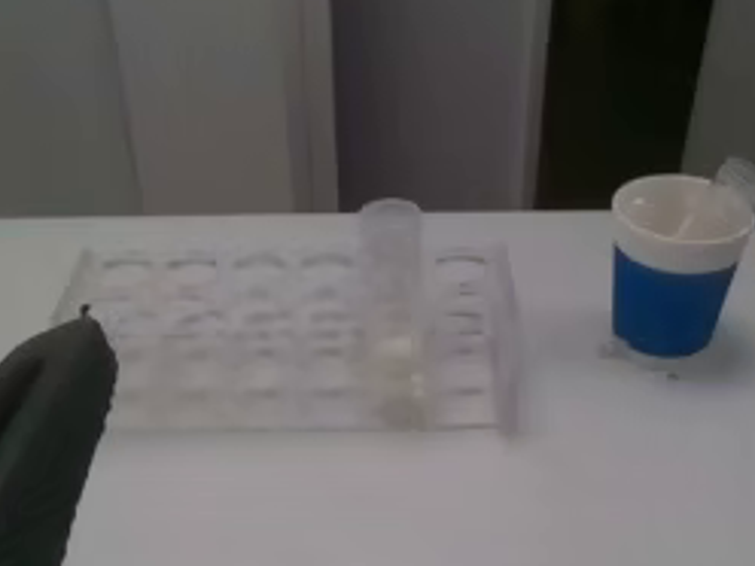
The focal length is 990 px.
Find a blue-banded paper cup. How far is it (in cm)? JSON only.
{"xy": [686, 217], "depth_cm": 55.9}
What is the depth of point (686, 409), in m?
0.548
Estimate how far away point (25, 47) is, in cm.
134.0
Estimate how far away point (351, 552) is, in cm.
46.7
